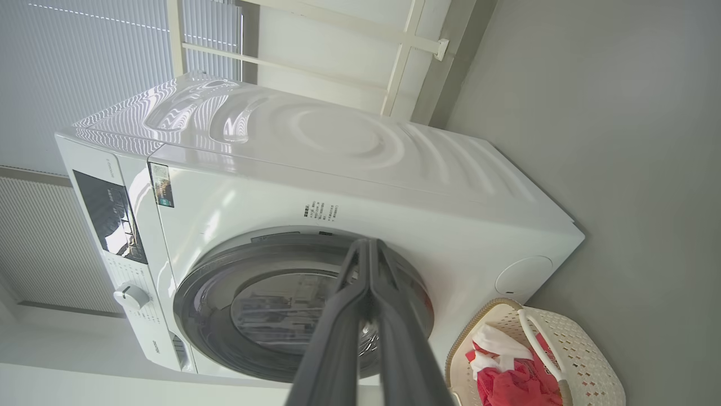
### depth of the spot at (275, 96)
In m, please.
0.688m

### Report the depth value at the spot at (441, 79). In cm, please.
107.4cm

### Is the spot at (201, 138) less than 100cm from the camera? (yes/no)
yes

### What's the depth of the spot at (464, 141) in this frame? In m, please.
0.756m

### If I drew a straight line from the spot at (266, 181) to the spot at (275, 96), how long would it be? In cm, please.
41.5cm

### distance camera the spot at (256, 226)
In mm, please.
417mm

